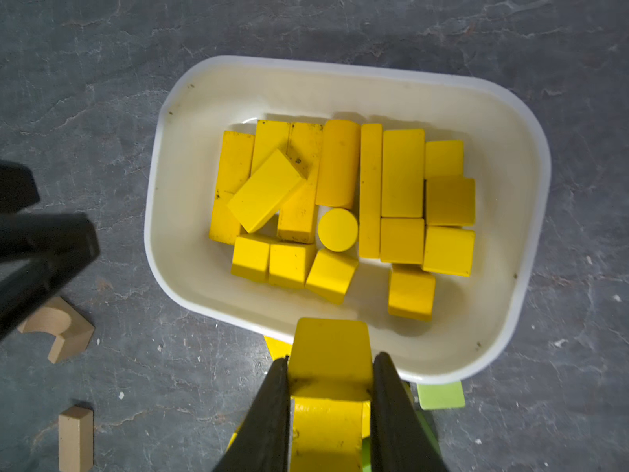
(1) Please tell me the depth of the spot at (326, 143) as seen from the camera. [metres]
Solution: 0.200 metres, roughly.
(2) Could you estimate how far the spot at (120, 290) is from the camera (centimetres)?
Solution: It's about 29.1 centimetres away.
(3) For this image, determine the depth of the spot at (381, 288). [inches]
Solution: It's about 8.5 inches away.
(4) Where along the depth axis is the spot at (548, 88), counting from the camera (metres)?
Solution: 0.185 metres, roughly.
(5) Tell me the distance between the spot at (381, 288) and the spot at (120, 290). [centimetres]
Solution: Just about 27.1 centimetres.
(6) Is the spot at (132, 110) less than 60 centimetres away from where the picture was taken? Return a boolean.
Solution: true
